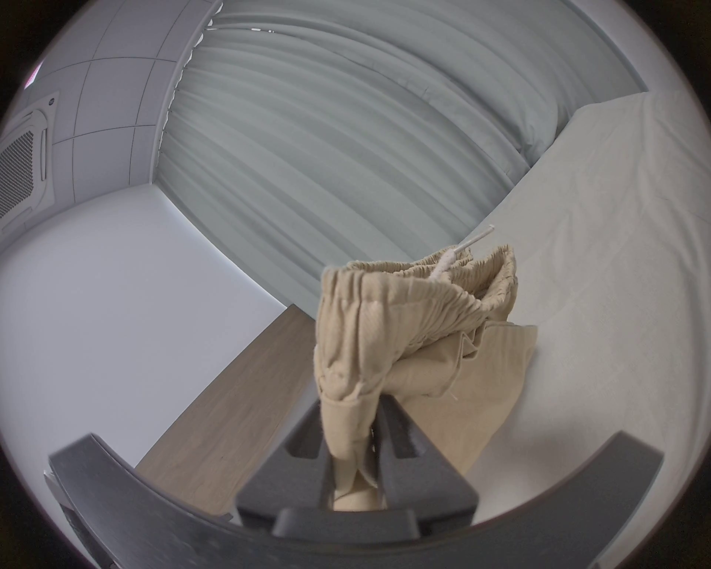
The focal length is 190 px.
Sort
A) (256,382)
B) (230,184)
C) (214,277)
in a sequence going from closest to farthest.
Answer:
(256,382)
(230,184)
(214,277)

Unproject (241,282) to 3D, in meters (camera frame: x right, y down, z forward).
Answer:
(-0.834, -0.024, 1.298)

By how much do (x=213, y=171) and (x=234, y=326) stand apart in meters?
1.076

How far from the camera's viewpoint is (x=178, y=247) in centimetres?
112.0

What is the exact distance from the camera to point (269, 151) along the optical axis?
0.902m

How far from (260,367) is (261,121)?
4.519ft

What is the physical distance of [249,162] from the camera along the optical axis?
94.5 cm

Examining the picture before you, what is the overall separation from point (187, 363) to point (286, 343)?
574 millimetres

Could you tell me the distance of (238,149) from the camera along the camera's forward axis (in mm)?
921

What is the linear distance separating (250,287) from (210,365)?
633mm

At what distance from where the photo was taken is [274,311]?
1305 millimetres

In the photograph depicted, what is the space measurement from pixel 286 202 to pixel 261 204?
0.615 ft

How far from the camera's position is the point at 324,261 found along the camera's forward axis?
1122mm

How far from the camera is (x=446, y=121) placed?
0.623 meters

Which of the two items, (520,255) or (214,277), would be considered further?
(214,277)

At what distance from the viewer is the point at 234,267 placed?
133.3cm

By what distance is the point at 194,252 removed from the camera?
1182 mm

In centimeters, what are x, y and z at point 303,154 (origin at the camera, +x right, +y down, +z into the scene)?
(-26.6, -67.7, 85.9)

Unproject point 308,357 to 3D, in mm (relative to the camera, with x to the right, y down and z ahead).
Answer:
(-284, 447, 1133)

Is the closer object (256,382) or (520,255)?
(520,255)

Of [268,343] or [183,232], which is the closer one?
[268,343]

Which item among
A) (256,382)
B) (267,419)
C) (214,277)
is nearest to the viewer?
(267,419)

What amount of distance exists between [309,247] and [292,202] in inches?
10.84
